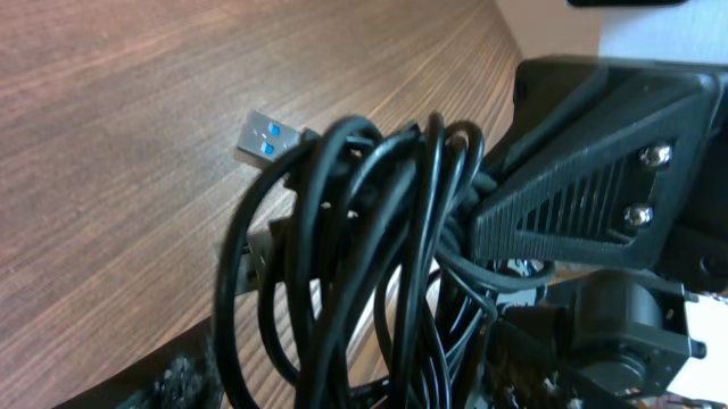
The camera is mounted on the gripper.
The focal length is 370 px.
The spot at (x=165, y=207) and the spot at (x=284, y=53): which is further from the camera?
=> the spot at (x=284, y=53)
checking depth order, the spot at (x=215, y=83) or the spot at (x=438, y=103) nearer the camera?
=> the spot at (x=215, y=83)
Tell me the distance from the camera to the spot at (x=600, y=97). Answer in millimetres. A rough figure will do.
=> 113 mm
